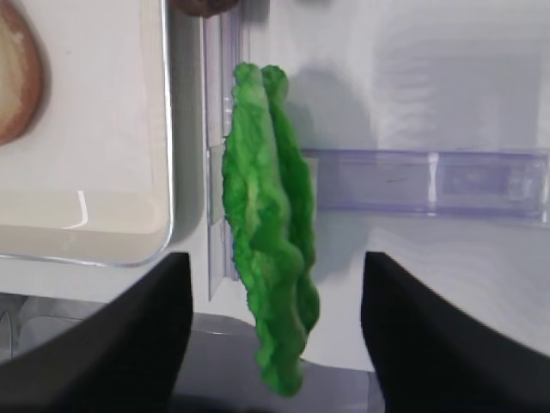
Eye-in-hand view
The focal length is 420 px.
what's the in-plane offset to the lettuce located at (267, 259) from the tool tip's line left: 0.002 meters, up: 0.012 meters
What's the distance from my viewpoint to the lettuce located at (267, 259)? 0.110 meters
